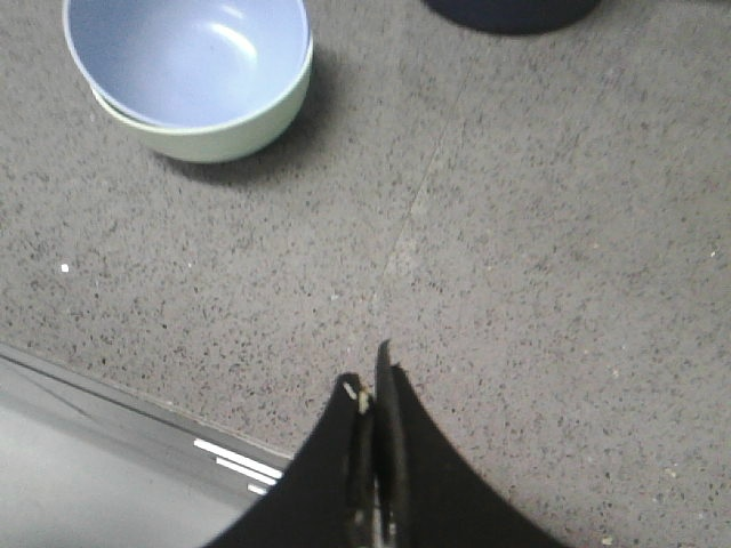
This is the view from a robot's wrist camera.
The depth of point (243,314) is 31.1 centimetres.
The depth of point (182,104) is 37.7 centimetres.
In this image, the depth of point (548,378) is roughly 28.8 centimetres.
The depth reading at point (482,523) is 6.5 centimetres.
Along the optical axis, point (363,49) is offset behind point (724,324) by 12.0 centimetres.
